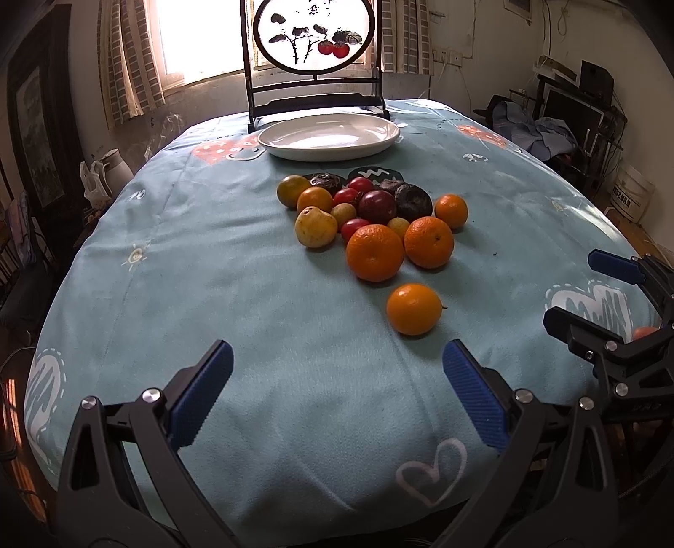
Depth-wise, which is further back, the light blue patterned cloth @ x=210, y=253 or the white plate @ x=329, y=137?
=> The white plate
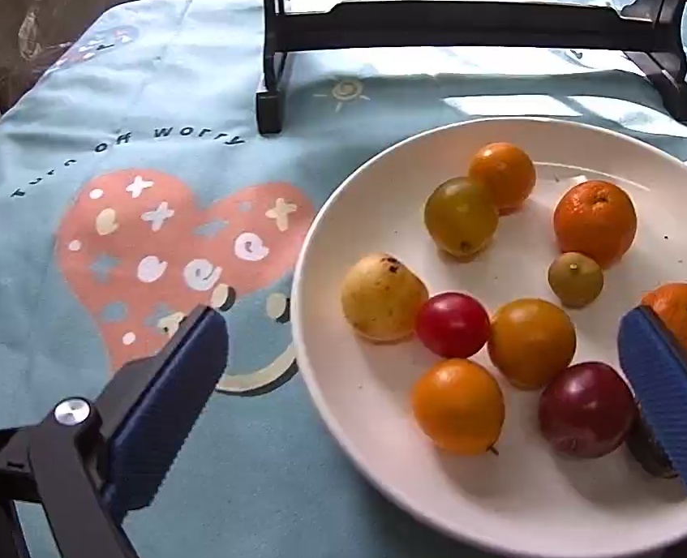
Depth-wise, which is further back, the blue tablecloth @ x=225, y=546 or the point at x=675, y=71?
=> The point at x=675, y=71
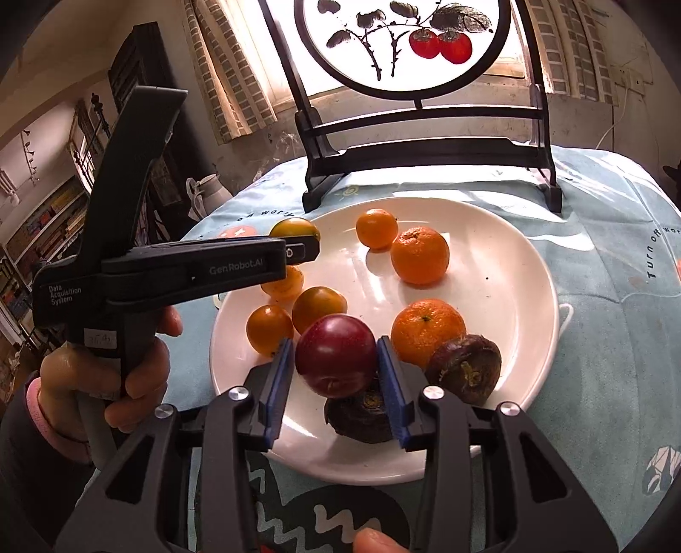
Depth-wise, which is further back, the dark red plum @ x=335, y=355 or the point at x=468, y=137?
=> The point at x=468, y=137
